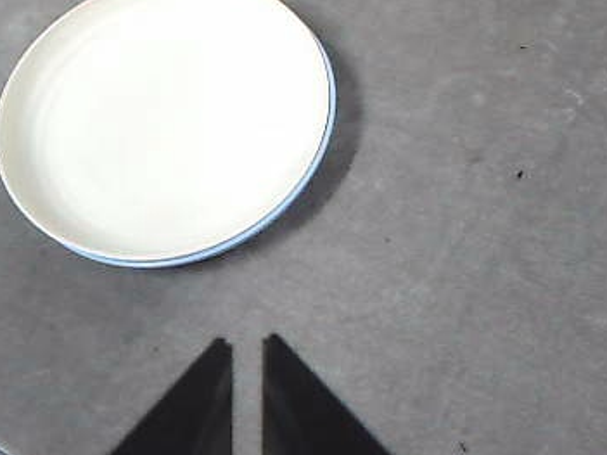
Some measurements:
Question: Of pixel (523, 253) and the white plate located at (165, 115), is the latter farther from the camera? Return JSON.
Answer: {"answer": true}

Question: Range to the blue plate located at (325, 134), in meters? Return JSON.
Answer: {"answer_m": 0.43}

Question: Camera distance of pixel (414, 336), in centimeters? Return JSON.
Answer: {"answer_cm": 40}

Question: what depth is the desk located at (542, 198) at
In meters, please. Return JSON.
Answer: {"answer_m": 0.42}

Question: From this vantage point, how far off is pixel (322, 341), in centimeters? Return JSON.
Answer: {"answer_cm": 40}

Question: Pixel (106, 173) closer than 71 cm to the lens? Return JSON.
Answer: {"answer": true}

